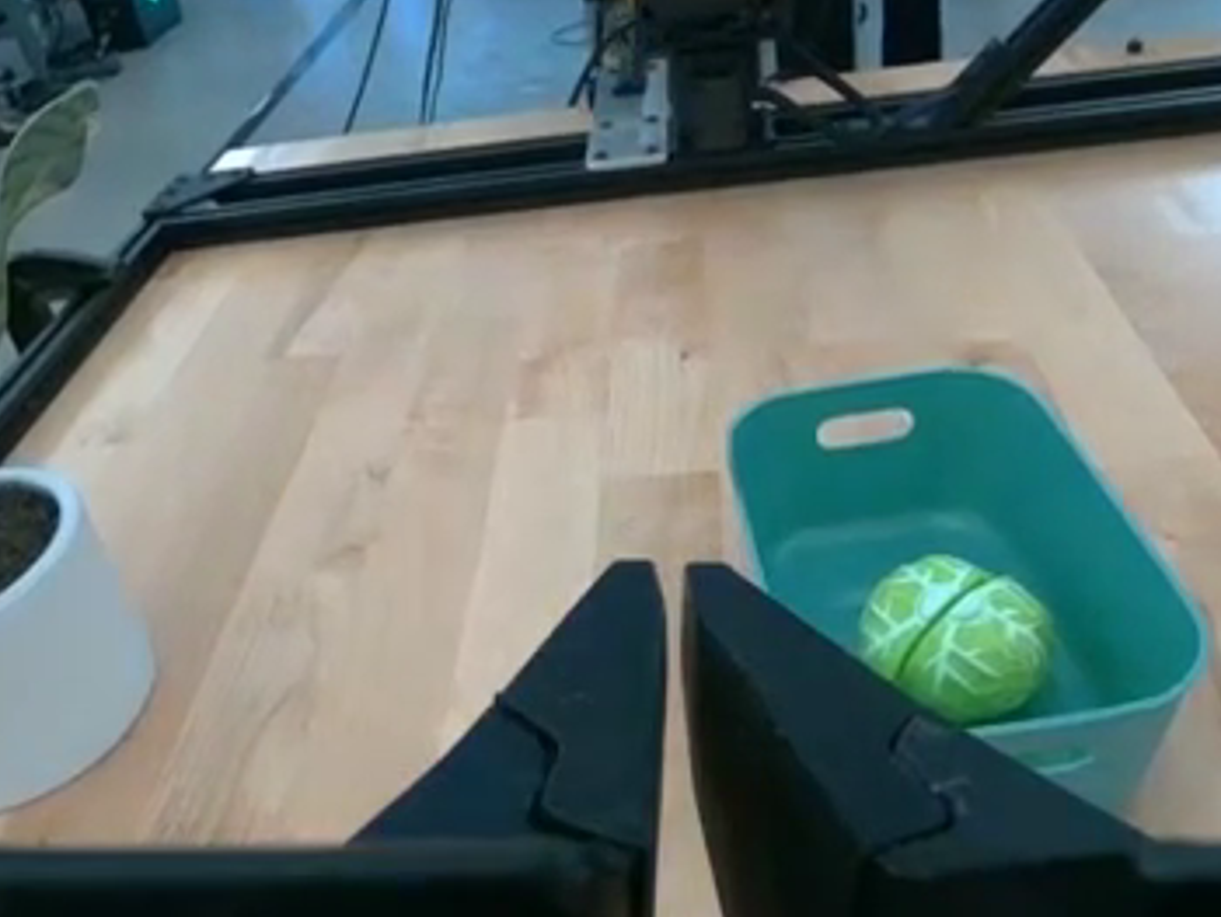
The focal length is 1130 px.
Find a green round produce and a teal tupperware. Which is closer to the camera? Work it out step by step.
Green round produce: at (957, 629), depth ≈ 31.6 cm
Teal tupperware: at (978, 486), depth ≈ 39.7 cm
Depths: 31.6 < 39.7
Closer to the camera: green round produce
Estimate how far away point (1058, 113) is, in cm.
66.3
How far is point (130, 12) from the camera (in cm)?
456.5
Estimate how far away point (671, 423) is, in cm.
49.3
